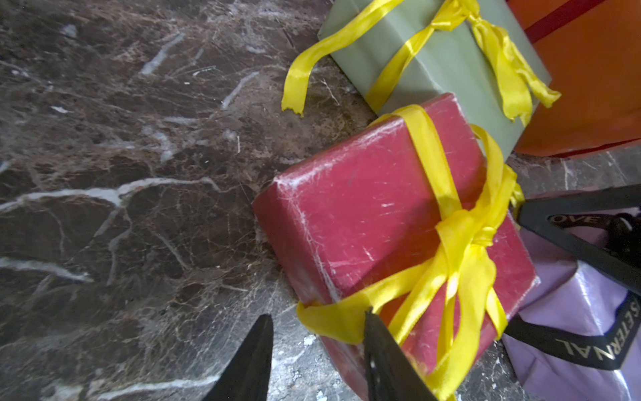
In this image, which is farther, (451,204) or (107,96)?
(107,96)

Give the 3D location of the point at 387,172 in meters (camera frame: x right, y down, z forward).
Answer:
(0.036, -0.013, 0.116)

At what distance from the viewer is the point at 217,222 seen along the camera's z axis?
15.6cm

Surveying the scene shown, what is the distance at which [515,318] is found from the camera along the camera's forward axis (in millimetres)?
196

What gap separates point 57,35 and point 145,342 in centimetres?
18.6

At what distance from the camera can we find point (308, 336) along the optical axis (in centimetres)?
16.6

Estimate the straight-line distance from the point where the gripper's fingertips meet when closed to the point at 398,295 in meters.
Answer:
0.038

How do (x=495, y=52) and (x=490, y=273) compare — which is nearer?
(x=490, y=273)

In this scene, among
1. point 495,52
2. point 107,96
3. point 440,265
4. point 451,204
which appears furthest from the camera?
point 495,52

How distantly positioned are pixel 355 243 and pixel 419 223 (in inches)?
1.55

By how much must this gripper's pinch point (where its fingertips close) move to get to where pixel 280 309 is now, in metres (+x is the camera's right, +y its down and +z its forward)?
(-0.027, 0.023, 0.067)

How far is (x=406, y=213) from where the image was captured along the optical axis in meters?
0.117

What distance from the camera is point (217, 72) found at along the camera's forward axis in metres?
0.170

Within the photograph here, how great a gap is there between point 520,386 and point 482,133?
25.4cm

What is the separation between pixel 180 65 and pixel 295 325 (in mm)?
195

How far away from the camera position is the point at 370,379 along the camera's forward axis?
8.4 centimetres

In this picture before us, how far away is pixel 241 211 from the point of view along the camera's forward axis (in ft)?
0.532

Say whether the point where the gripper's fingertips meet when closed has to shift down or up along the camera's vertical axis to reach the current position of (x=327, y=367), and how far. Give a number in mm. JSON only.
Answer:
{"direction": "down", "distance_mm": 66}

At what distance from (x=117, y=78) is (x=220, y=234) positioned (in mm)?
117

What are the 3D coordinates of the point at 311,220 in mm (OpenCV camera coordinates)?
(-3, 8, 99)

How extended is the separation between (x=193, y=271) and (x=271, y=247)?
5.2cm

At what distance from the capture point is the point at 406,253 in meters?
0.114

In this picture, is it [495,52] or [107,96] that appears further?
[495,52]

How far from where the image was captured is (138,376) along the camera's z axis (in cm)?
13.1

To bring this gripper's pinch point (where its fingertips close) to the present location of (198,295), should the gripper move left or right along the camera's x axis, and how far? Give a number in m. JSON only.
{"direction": "left", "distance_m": 0.078}

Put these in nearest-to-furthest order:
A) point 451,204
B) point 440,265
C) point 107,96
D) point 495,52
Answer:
1. point 440,265
2. point 451,204
3. point 107,96
4. point 495,52

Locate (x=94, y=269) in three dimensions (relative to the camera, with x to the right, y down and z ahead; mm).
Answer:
(-131, 38, 131)
